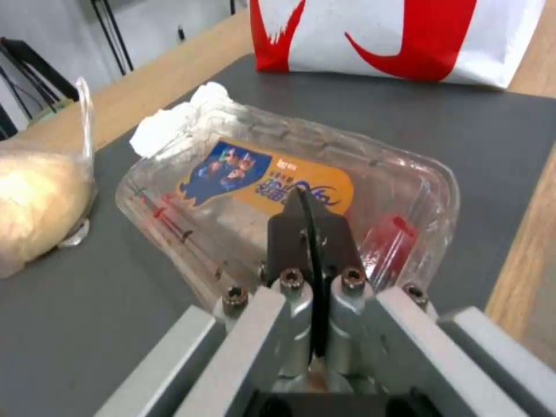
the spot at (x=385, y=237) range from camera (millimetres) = 172
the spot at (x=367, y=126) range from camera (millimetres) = 248
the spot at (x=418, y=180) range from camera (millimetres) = 197
